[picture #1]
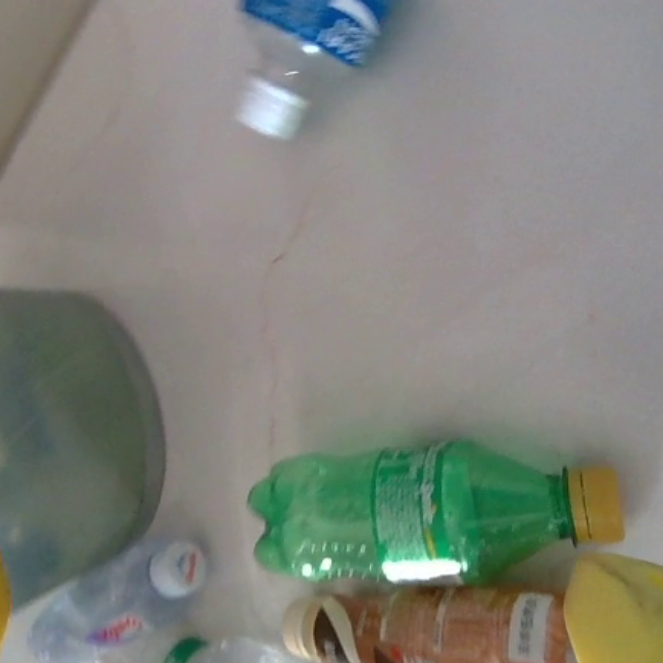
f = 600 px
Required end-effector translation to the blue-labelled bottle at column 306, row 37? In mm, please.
8 mm right, 83 mm up and 224 mm forward from the fingertips.
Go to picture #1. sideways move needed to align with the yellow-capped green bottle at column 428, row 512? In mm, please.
Close to 58 mm right.
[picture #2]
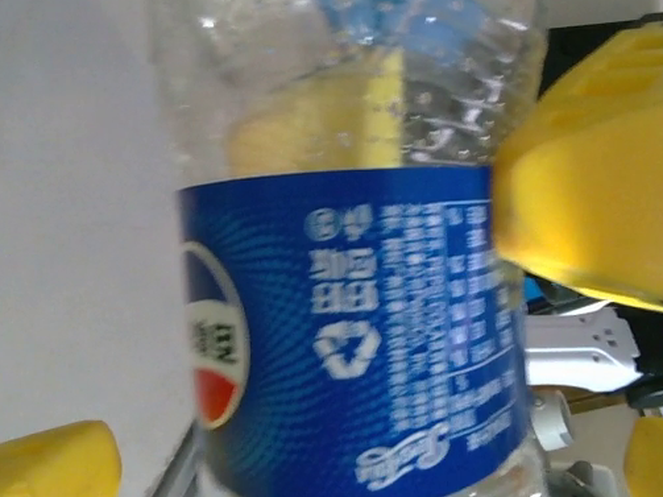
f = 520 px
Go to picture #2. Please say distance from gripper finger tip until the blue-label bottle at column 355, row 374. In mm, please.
The gap is 34 mm.
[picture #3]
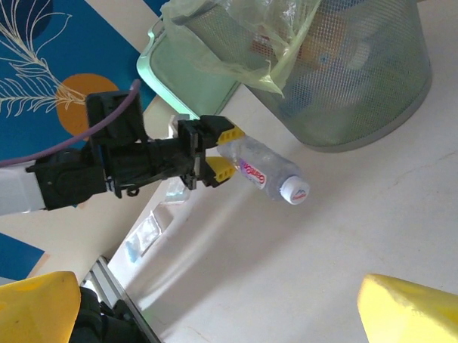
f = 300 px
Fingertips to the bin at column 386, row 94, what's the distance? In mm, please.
Distance is 381 mm.
